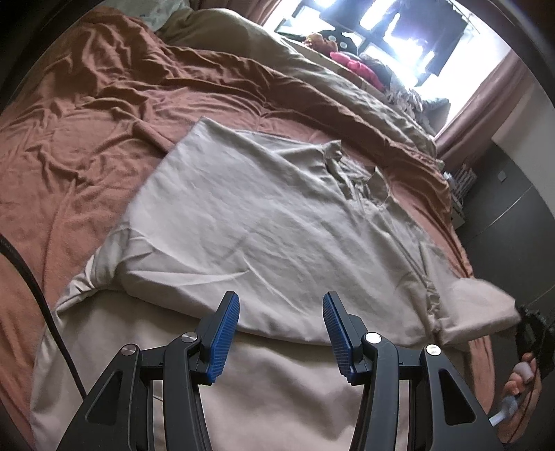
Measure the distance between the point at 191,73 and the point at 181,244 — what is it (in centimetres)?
52.6

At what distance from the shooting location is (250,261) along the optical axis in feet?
0.666

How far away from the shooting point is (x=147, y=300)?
0.135 m

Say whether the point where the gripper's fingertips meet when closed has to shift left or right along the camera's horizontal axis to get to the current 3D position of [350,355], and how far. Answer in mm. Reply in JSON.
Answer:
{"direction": "right", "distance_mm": 29}

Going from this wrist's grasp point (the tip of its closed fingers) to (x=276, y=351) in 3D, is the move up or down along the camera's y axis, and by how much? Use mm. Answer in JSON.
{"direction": "down", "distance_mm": 60}

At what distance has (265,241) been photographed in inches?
8.87

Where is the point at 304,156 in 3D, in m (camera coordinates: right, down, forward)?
(0.047, -0.150, 0.358)

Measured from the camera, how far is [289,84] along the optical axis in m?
0.487

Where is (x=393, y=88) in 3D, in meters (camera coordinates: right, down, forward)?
(0.837, -1.108, 1.083)

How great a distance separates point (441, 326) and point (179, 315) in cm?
40.0

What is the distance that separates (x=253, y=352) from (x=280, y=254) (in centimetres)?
10.6

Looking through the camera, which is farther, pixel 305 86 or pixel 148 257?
pixel 305 86

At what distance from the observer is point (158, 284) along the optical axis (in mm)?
136

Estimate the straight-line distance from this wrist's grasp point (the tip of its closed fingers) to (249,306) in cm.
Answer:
5.3

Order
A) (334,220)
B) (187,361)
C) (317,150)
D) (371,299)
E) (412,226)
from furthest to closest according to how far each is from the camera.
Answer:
(412,226), (317,150), (334,220), (371,299), (187,361)

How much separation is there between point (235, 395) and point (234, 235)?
148 millimetres

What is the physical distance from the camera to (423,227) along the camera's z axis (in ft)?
1.615

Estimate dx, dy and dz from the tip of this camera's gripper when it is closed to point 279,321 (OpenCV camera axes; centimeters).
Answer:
(0.1, 3.6, 4.5)

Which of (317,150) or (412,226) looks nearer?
(317,150)

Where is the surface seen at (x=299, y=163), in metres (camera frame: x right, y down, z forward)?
(0.037, -0.133, 0.350)

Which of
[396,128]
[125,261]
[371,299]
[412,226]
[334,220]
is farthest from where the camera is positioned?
[396,128]

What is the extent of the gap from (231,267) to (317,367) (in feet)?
0.402

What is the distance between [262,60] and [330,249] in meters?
0.768

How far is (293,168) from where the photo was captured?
1.012 ft

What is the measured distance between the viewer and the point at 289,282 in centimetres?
20.9

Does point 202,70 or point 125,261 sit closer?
point 125,261

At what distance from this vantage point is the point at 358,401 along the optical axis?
0.507 ft
